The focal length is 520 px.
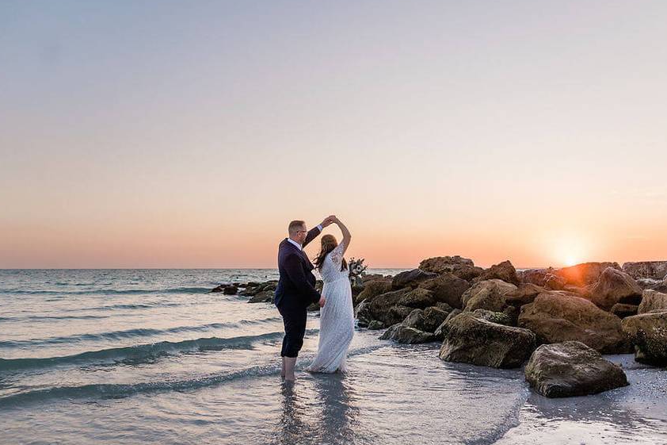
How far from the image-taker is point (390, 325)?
16442mm

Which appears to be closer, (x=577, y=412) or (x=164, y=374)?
(x=577, y=412)

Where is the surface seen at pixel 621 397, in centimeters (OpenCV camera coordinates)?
(386, 235, 693)

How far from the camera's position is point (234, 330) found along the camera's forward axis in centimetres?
1707

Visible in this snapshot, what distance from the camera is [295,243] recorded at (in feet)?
27.4

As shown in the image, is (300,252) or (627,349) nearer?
(300,252)

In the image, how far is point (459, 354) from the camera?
9.96 meters

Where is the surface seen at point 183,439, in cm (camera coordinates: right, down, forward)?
(-164, 237, 568)

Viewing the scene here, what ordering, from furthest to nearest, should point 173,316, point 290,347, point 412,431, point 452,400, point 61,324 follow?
point 173,316 > point 61,324 > point 290,347 > point 452,400 > point 412,431

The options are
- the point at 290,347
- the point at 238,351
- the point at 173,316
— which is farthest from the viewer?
the point at 173,316

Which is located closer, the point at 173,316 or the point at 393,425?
the point at 393,425

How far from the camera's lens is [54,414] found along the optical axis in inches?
270

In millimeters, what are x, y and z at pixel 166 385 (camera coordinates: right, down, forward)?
(-2743, 2691, 8522)

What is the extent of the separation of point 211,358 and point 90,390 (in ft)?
12.3

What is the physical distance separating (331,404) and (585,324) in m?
6.00

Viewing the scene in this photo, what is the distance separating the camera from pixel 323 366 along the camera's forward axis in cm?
922

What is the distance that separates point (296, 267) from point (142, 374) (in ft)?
13.4

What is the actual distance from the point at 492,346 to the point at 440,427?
4076mm

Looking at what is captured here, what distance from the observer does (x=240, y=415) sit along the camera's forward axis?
6660mm

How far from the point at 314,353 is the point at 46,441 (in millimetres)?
6936

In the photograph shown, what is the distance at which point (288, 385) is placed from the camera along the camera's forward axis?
8288 mm

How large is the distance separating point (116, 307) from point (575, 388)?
78.6 ft

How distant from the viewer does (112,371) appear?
10.1 metres
